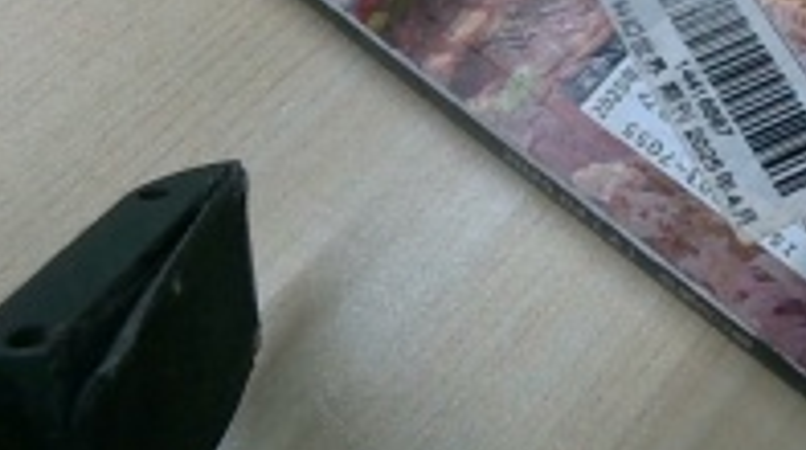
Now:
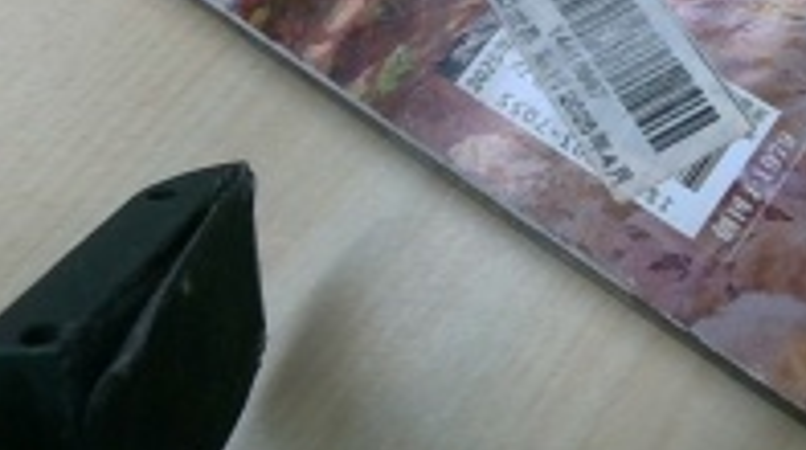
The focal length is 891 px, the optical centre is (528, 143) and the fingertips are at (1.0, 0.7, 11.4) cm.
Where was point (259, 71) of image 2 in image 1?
[358, 74]
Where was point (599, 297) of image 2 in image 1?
[709, 334]
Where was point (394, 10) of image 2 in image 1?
[518, 27]
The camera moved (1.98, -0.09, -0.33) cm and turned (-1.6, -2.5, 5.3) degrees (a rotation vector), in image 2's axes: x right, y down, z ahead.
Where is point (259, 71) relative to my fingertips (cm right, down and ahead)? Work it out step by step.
Same point in image 1: (358, 74)
Lens distortion: small
With the camera's turn undone = (358, 74) rotated by (1.6, 2.5, -5.3) degrees = (391, 64)
Shift in x = 391 - 259 = 132 px
Pixels from centre = 391 - 528 = -137 px
Depth = (focal length * move right - pixels from centre * move ahead) / shift = (891 * 1.98 - (-137) * (-0.33)) / 132 = (1764.18 - 45.21) / 132 = 1718.97 / 132 = 13.0 cm
Right of the camera = (x - centre x) * depth / focal length = (259 - 528) * 13.0 / 891 = -3.9 cm
Down from the camera = (y - centre y) * depth / focal length = (71 - 143) * 13.0 / 891 = -1.1 cm
From the fingertips = (right, down, depth) - fingertips = (-3.9, -1.1, 13.0) - (1.0, 0.7, 11.4) = (-4.9, -1.8, 1.6) cm
Between the fingers? no
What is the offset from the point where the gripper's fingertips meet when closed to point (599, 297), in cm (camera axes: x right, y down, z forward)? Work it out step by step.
Same point in image 1: (709, 334)
Lens distortion: small
With the camera's turn undone = (709, 334) rotated by (1.6, 2.5, -5.3) degrees = (765, 291)
Shift in x = 765 - 599 = 166 px
Pixels from centre = 765 - 528 = 237 px
Depth = (focal length * move right - pixels from centre * move ahead) / shift = (891 * 1.98 - 237 * (-0.33)) / 166 = (1764.18 - (-78.21)) / 166 = 1842.39 / 166 = 11.1 cm
Right of the camera = (x - centre x) * depth / focal length = (599 - 528) * 11.1 / 891 = 0.9 cm
Down from the camera = (y - centre y) * depth / focal length = (297 - 143) * 11.1 / 891 = 1.9 cm
From the fingertips = (right, down, depth) - fingertips = (0.9, 1.9, 11.1) - (1.0, 0.7, 11.4) = (-0.1, 1.2, -0.3) cm
Between the fingers? maybe
